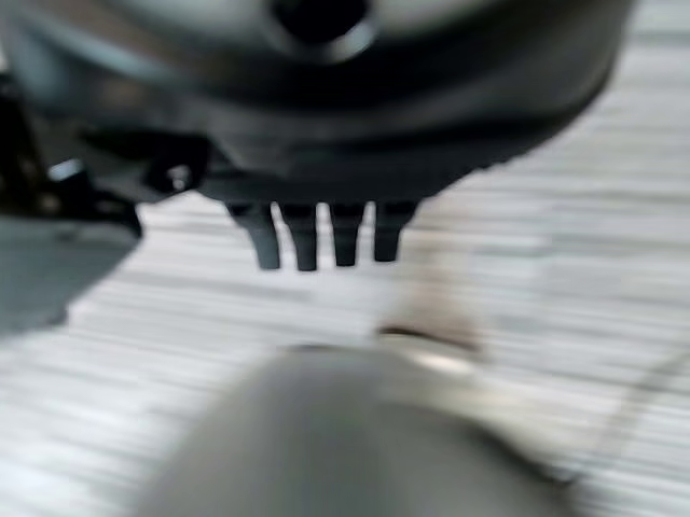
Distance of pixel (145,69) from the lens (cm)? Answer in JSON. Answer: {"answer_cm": 4.8}
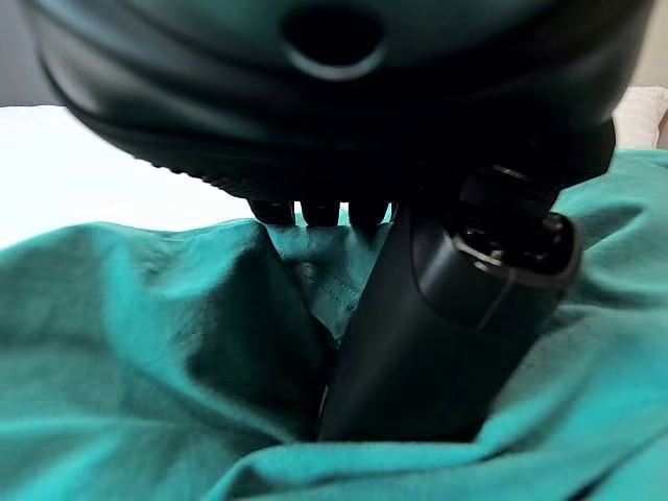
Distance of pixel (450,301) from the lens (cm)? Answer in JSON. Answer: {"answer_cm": 6.2}
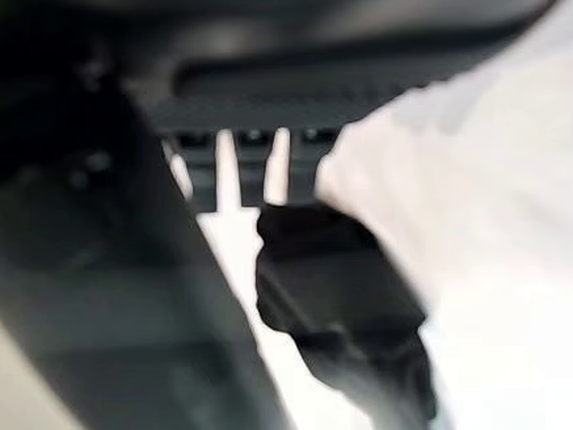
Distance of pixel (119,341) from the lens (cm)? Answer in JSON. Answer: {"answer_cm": 6.1}
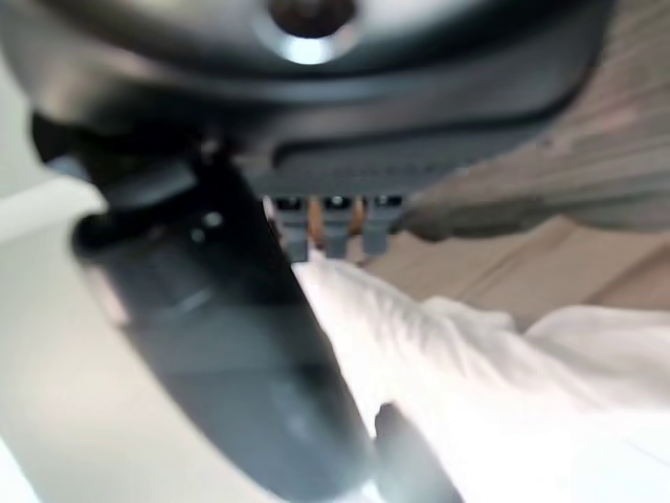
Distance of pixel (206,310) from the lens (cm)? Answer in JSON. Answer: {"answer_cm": 6.3}
